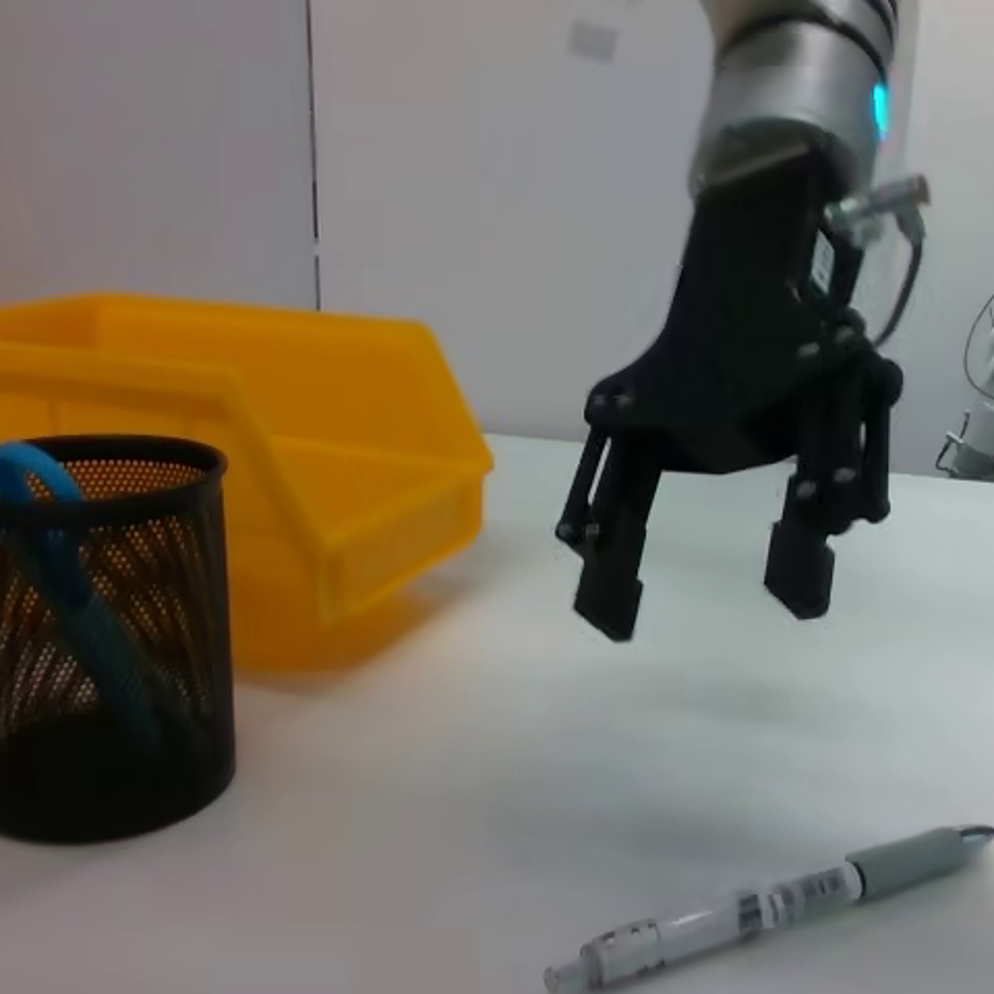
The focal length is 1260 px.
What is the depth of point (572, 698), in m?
0.48
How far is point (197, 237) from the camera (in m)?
0.79
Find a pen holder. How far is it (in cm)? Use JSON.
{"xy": [90, 630], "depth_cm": 35.9}
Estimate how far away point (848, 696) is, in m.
0.49
